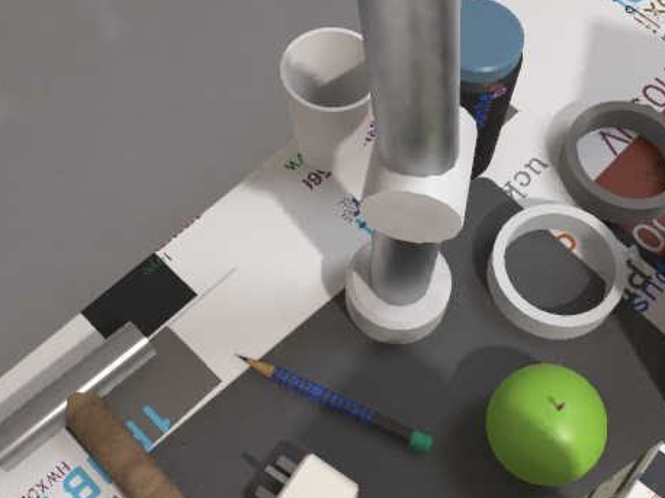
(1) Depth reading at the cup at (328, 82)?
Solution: It's roughly 63.3 cm from the lens.
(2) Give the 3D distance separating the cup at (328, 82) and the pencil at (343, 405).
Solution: The distance is about 22.9 cm.
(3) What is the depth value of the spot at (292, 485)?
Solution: Around 51.9 cm.
